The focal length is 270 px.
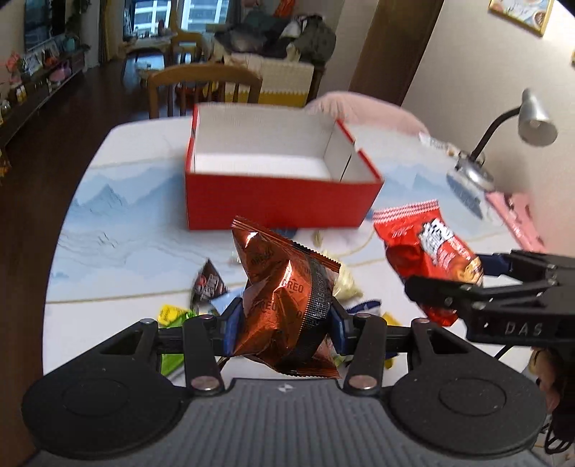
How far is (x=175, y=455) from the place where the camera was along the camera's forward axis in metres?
0.035

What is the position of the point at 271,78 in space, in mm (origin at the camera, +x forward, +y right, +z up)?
(1808, -103, 1242)

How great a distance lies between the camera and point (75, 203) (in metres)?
0.363

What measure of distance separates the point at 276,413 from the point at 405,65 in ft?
9.682

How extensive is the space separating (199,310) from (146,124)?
0.499 m

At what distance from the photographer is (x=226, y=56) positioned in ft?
5.288

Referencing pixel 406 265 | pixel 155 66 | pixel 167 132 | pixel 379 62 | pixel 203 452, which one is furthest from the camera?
pixel 155 66

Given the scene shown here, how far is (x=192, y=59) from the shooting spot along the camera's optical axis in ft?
10.866

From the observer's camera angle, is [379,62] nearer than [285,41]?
No

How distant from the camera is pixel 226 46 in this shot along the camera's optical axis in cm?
203.4

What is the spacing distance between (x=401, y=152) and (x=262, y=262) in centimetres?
73.3

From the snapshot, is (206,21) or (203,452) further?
(206,21)

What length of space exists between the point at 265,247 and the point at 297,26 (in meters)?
2.399

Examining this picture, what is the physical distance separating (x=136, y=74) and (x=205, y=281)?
3804 mm

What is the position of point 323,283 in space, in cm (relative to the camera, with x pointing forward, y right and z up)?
(13.8, 2.0, -2.3)

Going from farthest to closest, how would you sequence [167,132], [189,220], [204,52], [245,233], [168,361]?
[204,52] → [167,132] → [189,220] → [168,361] → [245,233]

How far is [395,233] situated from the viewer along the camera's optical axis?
0.190 meters

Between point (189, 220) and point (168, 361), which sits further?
point (189, 220)

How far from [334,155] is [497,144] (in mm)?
838

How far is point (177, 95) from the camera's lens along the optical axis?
2357 mm

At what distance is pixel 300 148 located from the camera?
1.796 feet

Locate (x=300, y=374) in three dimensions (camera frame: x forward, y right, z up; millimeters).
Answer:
(131, 9, -72)

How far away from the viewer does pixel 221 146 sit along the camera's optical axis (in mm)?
502
